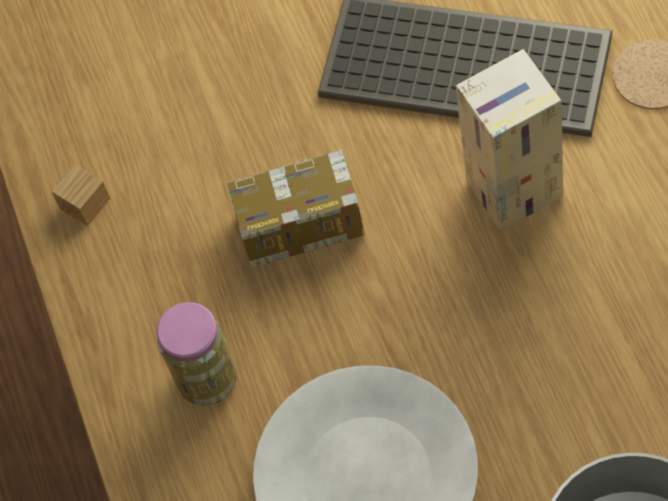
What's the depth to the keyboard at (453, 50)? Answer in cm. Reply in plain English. It's roughly 217 cm from the lens.
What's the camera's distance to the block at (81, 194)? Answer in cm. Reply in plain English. The block at (81, 194) sits about 211 cm away.
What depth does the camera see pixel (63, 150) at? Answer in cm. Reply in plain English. 219 cm.
